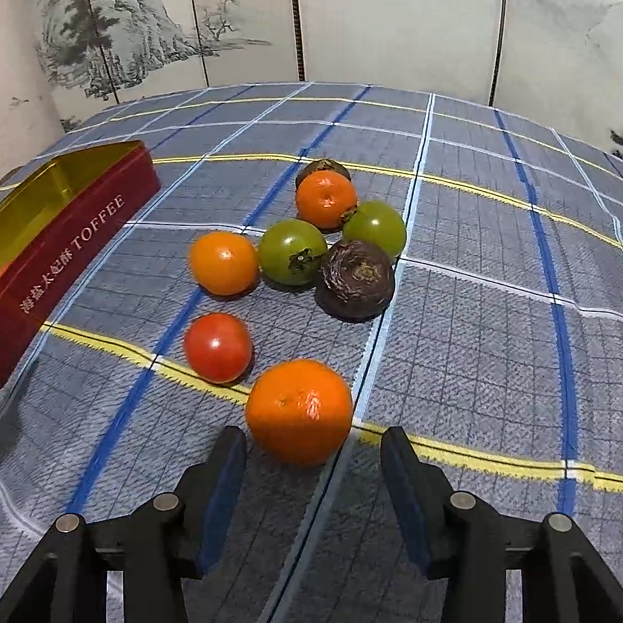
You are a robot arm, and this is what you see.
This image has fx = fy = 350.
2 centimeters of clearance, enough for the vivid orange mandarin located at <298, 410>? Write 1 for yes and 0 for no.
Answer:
0
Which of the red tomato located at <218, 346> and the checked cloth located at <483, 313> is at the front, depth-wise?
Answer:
The red tomato
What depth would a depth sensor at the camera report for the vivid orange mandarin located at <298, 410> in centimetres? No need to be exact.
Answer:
11 centimeters
